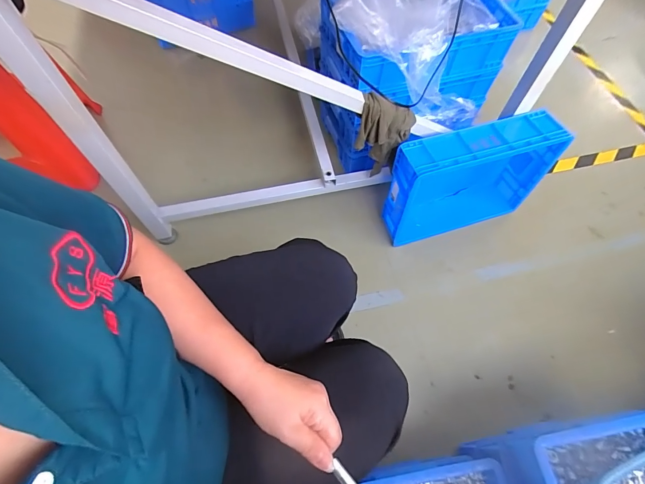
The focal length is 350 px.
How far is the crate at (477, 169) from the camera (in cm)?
91.8
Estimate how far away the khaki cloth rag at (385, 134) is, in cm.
83.3
